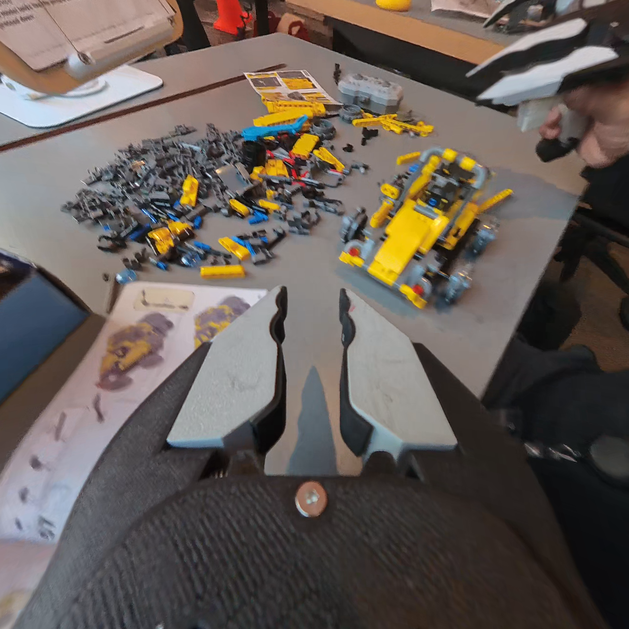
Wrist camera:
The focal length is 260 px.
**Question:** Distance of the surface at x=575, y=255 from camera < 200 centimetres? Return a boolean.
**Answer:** true

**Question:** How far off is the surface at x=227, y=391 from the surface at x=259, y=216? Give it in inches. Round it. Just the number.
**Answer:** 10

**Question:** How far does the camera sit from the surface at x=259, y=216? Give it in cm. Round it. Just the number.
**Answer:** 29

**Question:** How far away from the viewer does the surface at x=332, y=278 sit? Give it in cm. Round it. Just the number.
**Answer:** 26

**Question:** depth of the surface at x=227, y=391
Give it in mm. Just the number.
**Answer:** 76

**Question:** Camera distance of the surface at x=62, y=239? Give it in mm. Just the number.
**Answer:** 260

